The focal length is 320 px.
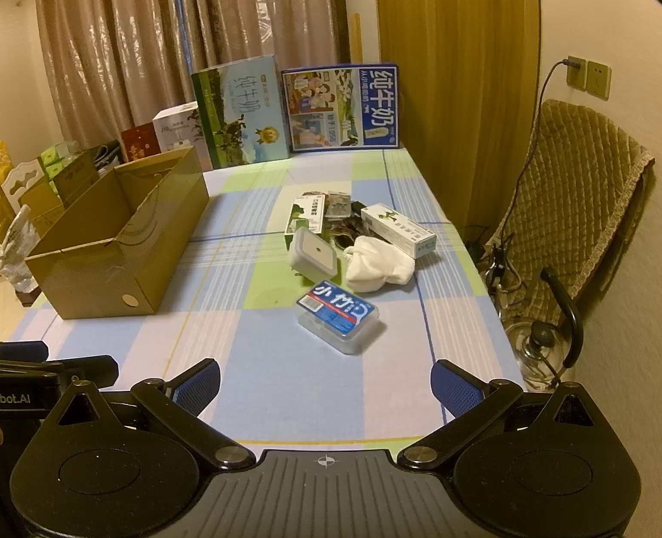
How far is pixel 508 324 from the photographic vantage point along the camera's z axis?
1.722ft

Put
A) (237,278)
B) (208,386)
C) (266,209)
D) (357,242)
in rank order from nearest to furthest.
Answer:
(208,386) → (357,242) → (237,278) → (266,209)

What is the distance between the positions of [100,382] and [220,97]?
720 mm

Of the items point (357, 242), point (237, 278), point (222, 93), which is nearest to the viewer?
point (357, 242)

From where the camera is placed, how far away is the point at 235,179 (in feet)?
2.365

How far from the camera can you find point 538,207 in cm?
76.9

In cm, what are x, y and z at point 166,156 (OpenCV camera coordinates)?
(-33.6, -23.5, 57.0)

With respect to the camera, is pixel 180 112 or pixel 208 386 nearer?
pixel 208 386

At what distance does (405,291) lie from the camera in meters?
0.398

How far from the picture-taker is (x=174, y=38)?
1.201m

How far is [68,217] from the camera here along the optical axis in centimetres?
43.0

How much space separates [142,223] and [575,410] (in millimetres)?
461

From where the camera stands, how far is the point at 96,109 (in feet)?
4.582

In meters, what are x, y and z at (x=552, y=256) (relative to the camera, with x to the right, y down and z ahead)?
(0.592, -0.041, 0.713)

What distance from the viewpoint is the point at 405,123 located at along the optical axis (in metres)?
0.835

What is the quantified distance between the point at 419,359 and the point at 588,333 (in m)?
0.706

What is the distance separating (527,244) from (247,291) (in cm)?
82.1

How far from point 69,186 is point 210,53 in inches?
36.91

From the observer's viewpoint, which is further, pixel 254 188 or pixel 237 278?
pixel 254 188

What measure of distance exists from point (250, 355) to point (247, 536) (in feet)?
1.050

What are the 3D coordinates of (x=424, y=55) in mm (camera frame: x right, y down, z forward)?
(253, -581, 706)

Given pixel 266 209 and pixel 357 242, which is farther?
pixel 266 209

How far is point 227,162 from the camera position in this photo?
2.553 feet
